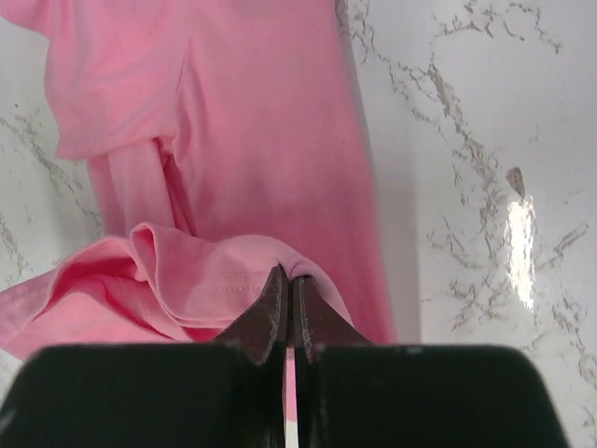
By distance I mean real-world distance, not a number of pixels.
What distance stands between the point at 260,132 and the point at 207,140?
0.04 meters

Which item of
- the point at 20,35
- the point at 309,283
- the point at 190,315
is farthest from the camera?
the point at 20,35

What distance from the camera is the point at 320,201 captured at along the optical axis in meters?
0.22

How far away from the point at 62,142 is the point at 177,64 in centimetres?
11.1

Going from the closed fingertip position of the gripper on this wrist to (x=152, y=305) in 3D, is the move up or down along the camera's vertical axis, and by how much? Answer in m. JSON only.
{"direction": "down", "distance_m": 0.021}

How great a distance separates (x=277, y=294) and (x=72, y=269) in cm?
13.4

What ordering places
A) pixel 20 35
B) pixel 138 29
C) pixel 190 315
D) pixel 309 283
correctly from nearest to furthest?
pixel 309 283 < pixel 190 315 < pixel 138 29 < pixel 20 35

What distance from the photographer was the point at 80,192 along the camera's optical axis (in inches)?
11.99

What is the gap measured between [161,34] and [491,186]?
0.712ft

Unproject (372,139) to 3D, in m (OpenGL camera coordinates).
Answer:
(0.043, 0.049, -0.207)

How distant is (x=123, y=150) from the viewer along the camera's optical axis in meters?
0.26

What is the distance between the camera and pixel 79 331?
7.90 inches

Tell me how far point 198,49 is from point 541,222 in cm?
21.8

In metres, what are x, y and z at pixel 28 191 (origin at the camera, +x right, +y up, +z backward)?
(-0.246, 0.030, -0.330)

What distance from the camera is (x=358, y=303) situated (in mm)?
213

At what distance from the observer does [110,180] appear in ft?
0.91

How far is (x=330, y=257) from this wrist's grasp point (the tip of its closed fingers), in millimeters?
72

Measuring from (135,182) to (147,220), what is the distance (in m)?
0.03

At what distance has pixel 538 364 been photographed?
0.20 m

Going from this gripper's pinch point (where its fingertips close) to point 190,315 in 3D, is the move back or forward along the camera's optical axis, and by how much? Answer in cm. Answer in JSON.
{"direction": "forward", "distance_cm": 1.8}

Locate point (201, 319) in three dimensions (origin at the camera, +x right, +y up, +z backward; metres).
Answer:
(-0.044, -0.043, -0.167)

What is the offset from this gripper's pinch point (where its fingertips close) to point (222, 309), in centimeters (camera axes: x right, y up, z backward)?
(-3.3, -1.9, -2.2)

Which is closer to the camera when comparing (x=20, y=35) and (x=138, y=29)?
(x=138, y=29)

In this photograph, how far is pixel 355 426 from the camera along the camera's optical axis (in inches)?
1.17

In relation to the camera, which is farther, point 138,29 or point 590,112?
point 138,29

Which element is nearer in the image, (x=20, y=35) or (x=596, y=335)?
(x=596, y=335)

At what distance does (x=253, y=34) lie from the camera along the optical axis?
211mm
